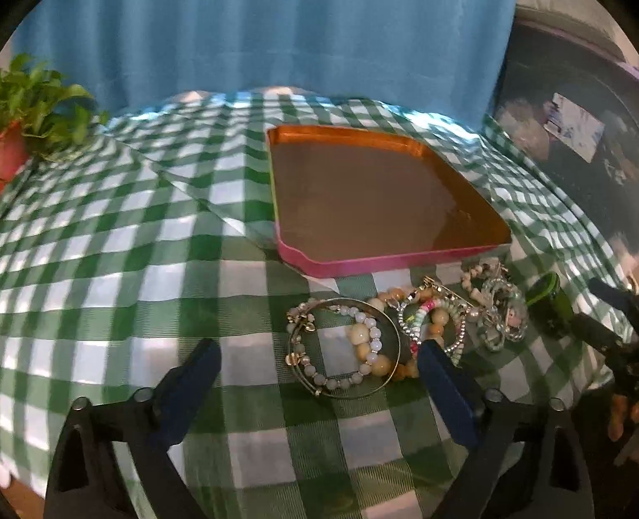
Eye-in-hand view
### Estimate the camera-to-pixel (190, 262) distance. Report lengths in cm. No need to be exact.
17 cm.

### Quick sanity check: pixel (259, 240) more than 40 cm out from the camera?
No.

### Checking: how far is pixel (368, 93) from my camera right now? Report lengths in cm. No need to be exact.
47 cm.

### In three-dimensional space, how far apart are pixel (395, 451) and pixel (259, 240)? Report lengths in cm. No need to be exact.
17 cm.

